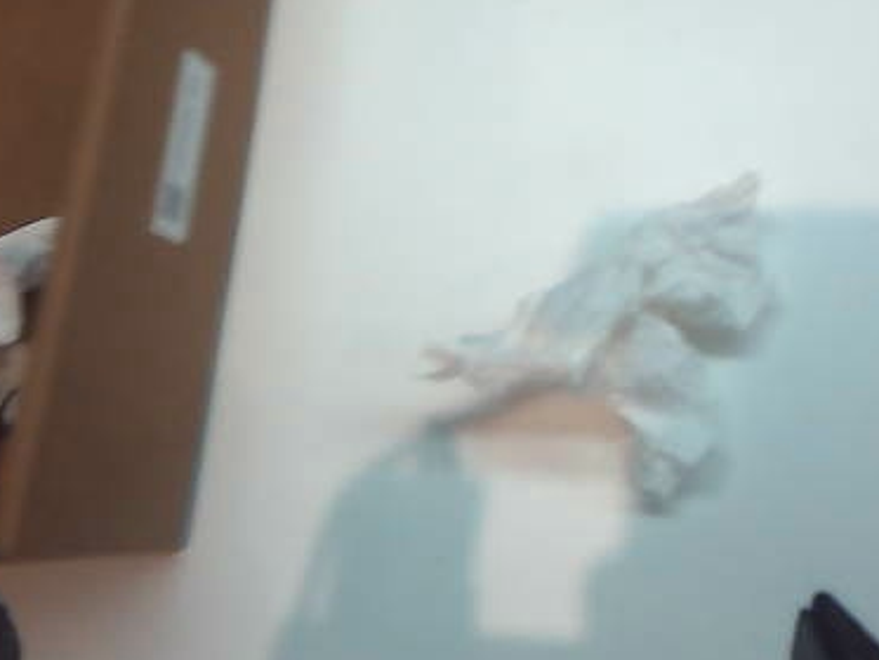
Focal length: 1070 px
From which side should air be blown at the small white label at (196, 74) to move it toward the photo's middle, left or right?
left
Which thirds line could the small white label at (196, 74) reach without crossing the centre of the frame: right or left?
left
